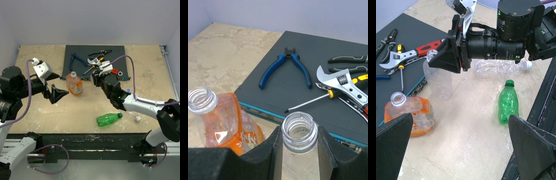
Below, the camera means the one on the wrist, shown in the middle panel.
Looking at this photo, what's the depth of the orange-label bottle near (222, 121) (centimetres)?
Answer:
I'd say 21.0 cm.
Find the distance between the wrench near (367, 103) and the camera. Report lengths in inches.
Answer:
11.1 in.
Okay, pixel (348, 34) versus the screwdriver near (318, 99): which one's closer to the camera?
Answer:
The screwdriver near (318, 99) is nearer.
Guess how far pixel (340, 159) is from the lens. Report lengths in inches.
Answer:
Its depth is about 2.5 in.
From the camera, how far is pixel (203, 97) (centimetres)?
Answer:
It's 19.7 cm away.
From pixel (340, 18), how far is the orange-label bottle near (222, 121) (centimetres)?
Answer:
My estimate is 43.9 cm.
